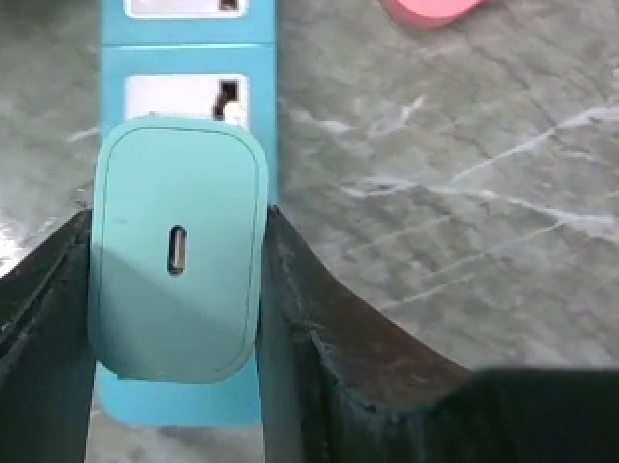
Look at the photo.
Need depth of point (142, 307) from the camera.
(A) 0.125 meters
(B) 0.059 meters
(A)
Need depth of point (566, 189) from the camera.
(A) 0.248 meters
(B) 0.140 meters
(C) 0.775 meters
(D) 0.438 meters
(A)
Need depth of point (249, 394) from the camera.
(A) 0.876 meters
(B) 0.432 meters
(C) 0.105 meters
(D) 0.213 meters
(D)
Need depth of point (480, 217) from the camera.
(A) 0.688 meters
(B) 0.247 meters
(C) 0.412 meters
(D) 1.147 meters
(B)
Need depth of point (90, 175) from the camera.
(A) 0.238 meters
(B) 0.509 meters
(A)
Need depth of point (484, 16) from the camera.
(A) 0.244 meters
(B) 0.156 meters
(A)
